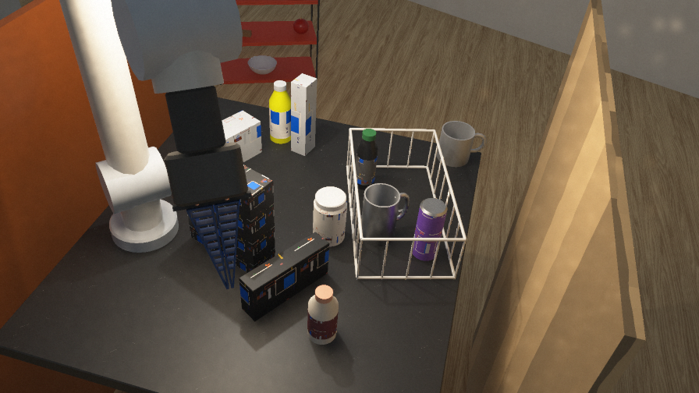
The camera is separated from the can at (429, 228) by one hundred fourteen centimetres.
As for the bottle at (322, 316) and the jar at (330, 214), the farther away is the jar.
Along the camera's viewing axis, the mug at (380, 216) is one hundred seventeen centimetres out.
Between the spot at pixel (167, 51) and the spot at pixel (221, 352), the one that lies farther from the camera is the spot at pixel (221, 352).
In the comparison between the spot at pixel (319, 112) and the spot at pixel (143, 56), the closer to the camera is the spot at pixel (143, 56).
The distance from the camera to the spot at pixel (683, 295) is two hundred nineteen centimetres.
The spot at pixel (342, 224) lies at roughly one hundred nineteen centimetres from the camera.
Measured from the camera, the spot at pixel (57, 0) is one hundred sixteen centimetres away.
